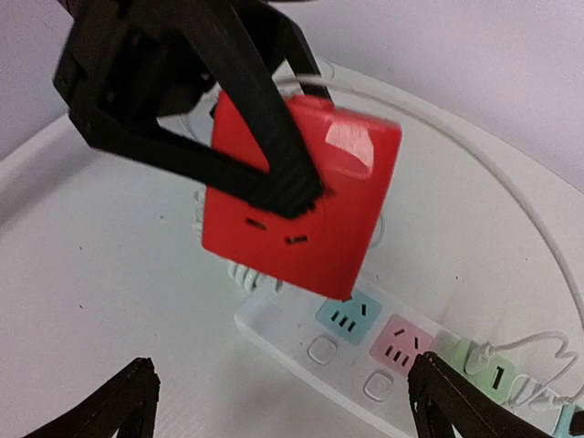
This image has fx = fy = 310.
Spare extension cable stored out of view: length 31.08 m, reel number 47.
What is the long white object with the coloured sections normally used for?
It is used to supply power to several electrical devices from one wall outlet.
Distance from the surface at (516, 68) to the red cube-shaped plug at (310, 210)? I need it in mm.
408 mm
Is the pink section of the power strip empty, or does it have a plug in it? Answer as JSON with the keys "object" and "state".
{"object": "pink socket section", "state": "empty"}
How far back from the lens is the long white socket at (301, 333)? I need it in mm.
187 mm
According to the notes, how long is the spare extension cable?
The spare extension cable is 31.08 m long.
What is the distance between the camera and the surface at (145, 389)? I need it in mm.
84 mm
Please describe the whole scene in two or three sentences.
A black robotic gripper is holding a red, cube-shaped plug above a white surface. Below it lies a white power strip with coloured socket sections, including blue, pink and green ones. A white cable curves across the surface, and two dark gripper tips show at the bottom edge.
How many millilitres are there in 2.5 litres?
2500 millilitres
